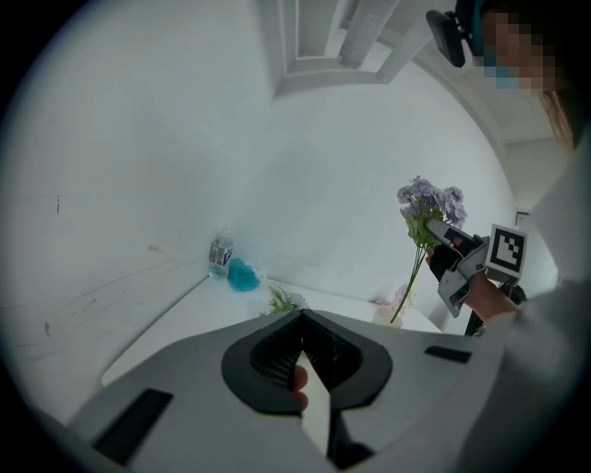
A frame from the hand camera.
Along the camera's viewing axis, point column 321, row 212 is 0.589 m out.
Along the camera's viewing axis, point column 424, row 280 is 0.677 m out.
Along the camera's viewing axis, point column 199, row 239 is 0.379 m out.
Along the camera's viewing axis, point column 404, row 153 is 0.539 m out.
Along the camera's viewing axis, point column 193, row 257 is 0.362 m out.
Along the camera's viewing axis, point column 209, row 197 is 0.363 m out.
